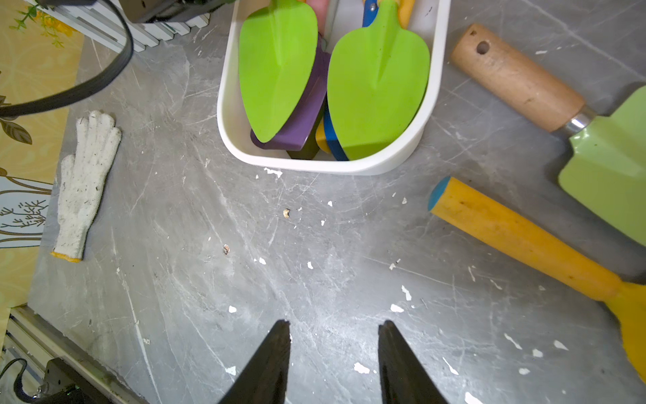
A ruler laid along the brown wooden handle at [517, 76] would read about 8.7 centimeters.
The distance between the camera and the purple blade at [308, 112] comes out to 17.7 centimeters.
